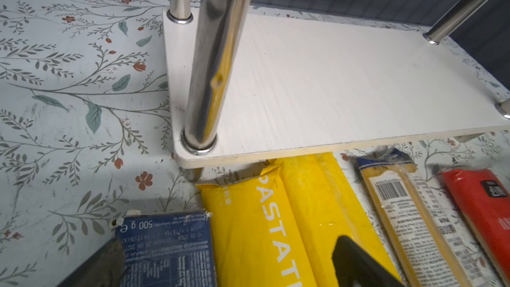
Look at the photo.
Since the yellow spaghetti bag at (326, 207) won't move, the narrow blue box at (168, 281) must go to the right in the image to meet it.
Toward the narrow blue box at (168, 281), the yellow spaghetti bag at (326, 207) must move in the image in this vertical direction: down.
